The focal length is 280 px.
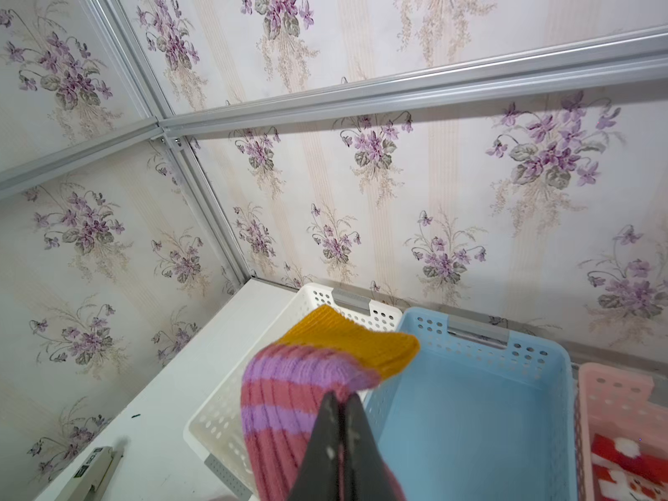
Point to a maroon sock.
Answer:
(280,416)

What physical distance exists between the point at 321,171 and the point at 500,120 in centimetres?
27.1

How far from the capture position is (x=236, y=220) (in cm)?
68.6

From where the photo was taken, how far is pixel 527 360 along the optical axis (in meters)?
0.386

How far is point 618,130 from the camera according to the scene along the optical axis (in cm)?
28.0

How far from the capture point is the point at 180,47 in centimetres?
47.4

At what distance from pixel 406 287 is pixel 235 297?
42.7cm

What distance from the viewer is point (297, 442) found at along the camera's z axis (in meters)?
0.105

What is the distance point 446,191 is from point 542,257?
0.506 feet

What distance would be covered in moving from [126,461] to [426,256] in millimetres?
580

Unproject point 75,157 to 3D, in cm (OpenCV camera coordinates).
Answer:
(-42.0, -14.1, 45.9)

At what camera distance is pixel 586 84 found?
0.239 metres

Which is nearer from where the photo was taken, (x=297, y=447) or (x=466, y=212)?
(x=297, y=447)

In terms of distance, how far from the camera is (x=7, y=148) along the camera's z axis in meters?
0.419

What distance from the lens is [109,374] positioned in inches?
22.48

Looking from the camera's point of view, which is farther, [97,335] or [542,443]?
[97,335]

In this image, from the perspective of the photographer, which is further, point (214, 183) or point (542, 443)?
point (214, 183)

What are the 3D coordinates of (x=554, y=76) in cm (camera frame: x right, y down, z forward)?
(19.6, -14.4, 24.6)

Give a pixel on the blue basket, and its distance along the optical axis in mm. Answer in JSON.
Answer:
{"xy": [475, 424], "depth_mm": 381}
